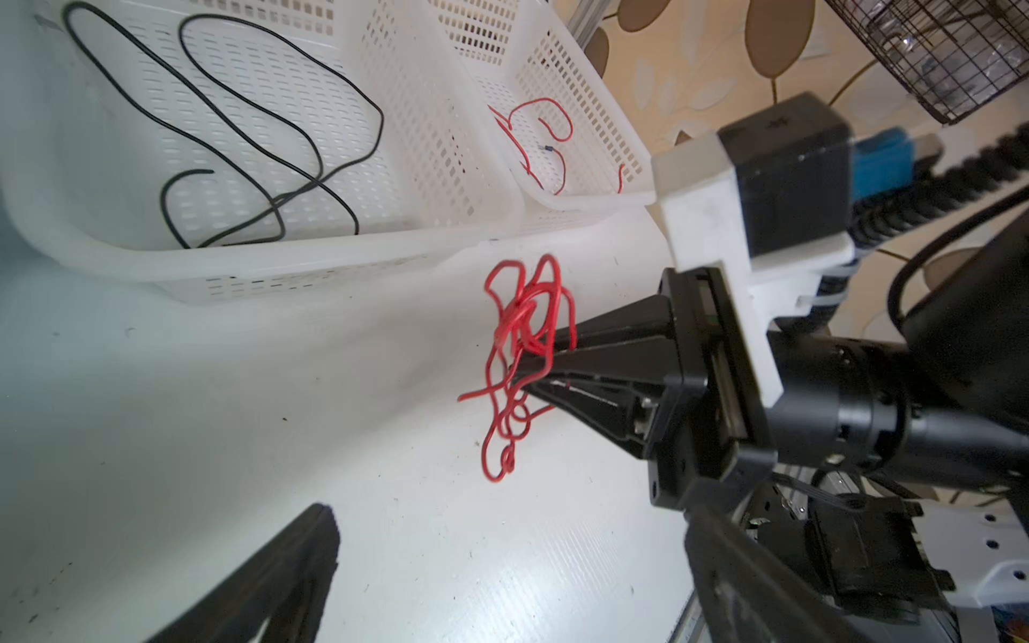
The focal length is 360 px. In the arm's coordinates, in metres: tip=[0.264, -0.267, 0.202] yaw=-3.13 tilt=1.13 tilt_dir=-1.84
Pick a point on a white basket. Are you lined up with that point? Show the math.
White basket: at (441, 181)
Where the gripper would land if lowered straight down: (363, 560)
Gap right in the image: about -0.002 m
Gap up in the image: about 0.285 m
Image right, in the arm's axes = (cos(yaw), sin(yaw)) = (cos(-3.13), sin(-3.13)) = (-1.000, -0.012)
Image up, in the arm's axes = (-sin(yaw), cos(yaw)) = (0.012, -1.000)
Move = gap right * image right + gap up * image up = -0.002 * (-1.000, -0.012) + 0.285 * (0.012, -1.000) = (0.005, -0.285) m
Goal = tip + move = (0.264, -0.267) + (0.005, -0.285) = (0.269, -0.552) m
Distance to move = sqrt(0.005^2 + (-0.285)^2) = 0.285 m
Lined up (within 0.02 m)? 0.285 >= 0.02, so no
